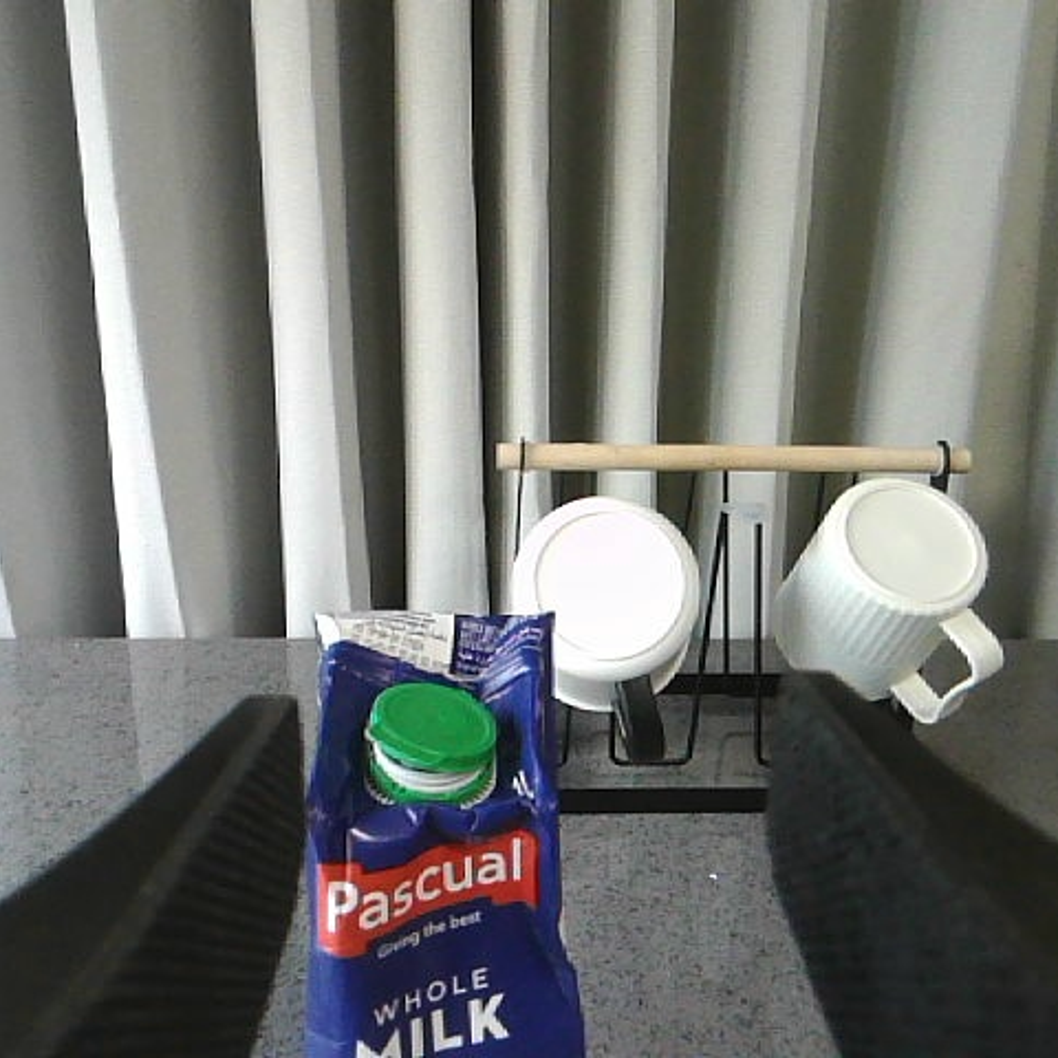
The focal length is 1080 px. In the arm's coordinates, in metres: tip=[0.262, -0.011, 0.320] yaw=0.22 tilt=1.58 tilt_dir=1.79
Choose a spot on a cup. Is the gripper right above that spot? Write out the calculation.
Cup: pixel (887, 574)
Spot straight below the gripper: below the image
Error right in the image ≈ 0.158 m
Error up in the image ≈ 0.351 m
Image right, in the arm's axes = (cos(yaw), sin(yaw)) = (cos(0.22), sin(0.22)) = (0.976, 0.218)
Image up, in the arm's axes = (-sin(yaw), cos(yaw)) = (-0.218, 0.976)
Move = error right × image right + error up × image up = 0.158 × (0.976, 0.218) + 0.351 × (-0.218, 0.976) = (0.078, 0.377) m
Target = tip + move = (0.262, -0.011) + (0.078, 0.377) = (0.340, 0.366) m
Distance to move = √(0.078² + 0.377²) = 0.385 m
Lined up (within 0.02 m)? 0.385 ≥ 0.02, so no
